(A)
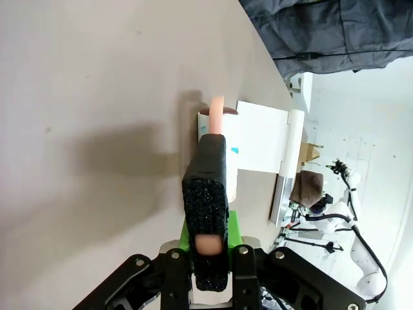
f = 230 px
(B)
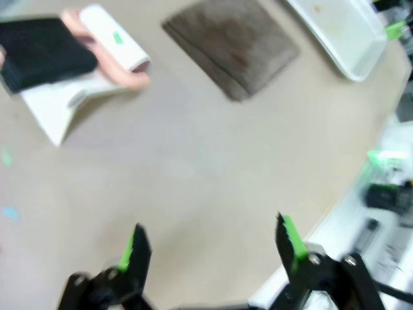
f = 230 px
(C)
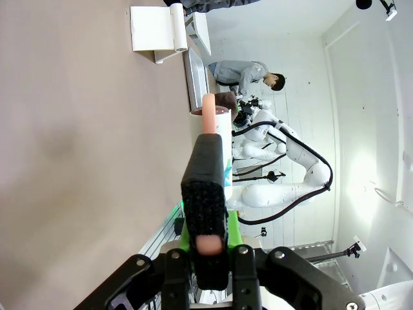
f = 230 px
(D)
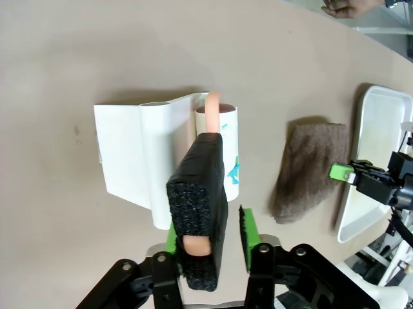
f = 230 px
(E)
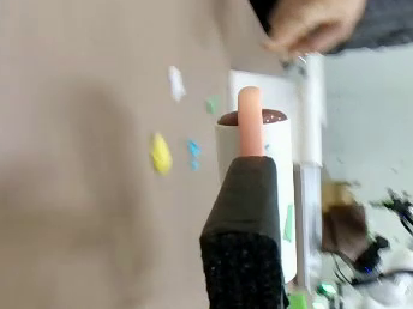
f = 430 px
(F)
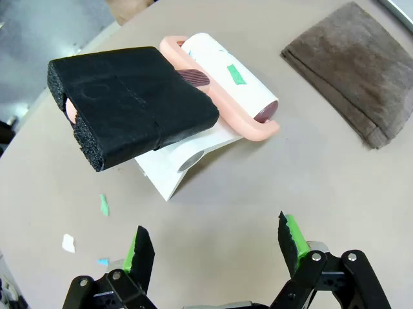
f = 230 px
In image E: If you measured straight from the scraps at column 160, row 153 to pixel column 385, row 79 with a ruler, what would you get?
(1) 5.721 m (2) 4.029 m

(2)

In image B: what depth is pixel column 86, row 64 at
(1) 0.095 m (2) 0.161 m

(2)

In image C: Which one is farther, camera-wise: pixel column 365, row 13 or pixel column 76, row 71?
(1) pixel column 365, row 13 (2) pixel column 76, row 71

(1)

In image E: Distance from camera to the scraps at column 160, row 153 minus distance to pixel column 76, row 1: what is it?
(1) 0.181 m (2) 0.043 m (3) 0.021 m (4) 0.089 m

(4)

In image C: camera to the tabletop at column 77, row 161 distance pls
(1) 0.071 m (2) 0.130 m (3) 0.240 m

(3)

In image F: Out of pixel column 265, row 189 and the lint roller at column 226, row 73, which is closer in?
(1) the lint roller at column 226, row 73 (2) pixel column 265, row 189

(1)

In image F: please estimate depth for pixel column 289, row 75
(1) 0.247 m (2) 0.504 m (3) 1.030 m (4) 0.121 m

(1)

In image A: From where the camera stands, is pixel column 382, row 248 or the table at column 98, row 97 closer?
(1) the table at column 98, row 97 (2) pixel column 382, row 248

(1)

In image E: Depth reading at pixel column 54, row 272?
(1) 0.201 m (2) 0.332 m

(1)

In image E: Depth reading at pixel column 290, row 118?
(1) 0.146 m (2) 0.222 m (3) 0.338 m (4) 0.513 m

(4)

